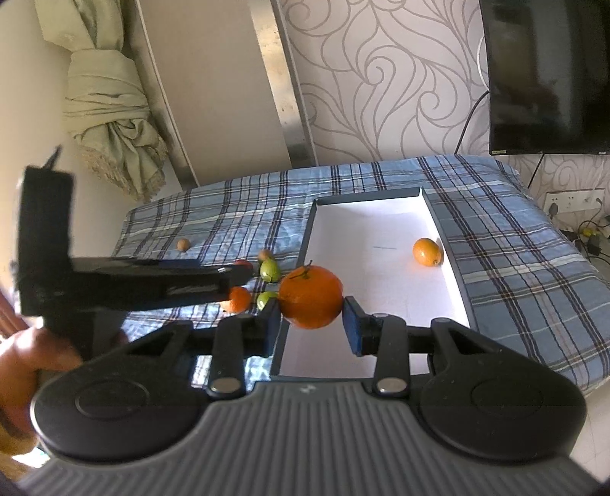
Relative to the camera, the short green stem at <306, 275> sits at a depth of 13.9 cm.
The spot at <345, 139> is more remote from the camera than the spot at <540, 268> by 42.7 cm.
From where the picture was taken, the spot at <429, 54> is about 53.0 cm away.
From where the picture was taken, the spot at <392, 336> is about 7.9 cm away.
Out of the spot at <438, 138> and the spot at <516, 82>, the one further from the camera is the spot at <438, 138>.
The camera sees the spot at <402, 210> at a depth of 42.0 cm.
